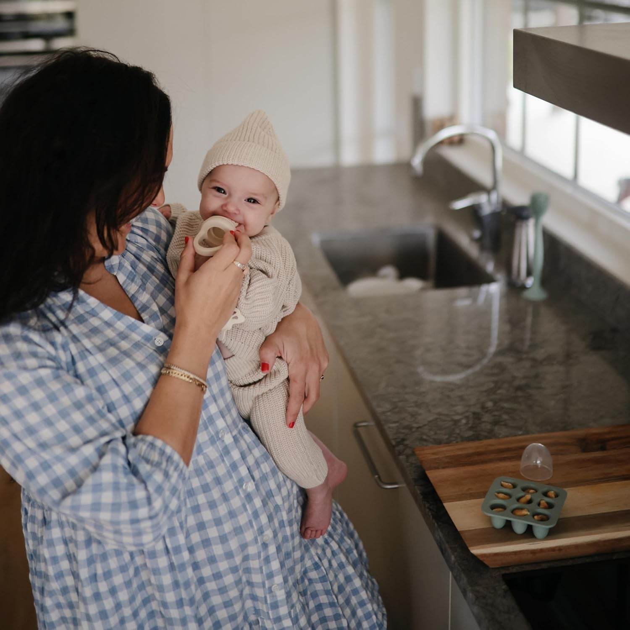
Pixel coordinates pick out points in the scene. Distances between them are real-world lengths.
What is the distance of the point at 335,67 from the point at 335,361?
9.55 ft

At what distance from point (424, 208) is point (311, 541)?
1.68m

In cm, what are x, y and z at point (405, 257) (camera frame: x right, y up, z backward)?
(31, 20, -269)

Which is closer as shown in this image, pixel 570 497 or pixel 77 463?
pixel 77 463

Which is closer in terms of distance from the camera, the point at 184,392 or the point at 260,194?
the point at 184,392

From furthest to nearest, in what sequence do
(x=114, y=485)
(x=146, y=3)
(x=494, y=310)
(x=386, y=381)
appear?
1. (x=146, y=3)
2. (x=494, y=310)
3. (x=386, y=381)
4. (x=114, y=485)

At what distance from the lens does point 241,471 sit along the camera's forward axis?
3.92 ft

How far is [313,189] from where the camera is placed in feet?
10.2

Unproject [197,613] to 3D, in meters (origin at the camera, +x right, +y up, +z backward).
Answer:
(-0.18, -0.46, -1.21)

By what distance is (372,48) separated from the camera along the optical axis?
436 centimetres

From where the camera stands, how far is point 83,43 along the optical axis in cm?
431

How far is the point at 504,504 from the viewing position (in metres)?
1.15

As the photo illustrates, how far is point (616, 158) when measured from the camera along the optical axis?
209 centimetres

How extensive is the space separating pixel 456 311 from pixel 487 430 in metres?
0.64

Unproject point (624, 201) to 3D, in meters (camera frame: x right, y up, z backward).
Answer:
(0.81, 0.30, -2.03)

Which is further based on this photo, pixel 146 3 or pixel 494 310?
pixel 146 3

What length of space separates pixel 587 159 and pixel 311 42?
8.36 ft

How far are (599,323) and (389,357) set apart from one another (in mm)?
544

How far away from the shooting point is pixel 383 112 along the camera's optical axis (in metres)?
4.51

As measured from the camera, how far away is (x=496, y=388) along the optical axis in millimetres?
1635

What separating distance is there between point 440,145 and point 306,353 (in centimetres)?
204

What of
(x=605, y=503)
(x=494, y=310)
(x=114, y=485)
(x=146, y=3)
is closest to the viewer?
(x=114, y=485)

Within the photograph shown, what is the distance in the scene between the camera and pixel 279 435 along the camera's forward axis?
1.30 meters
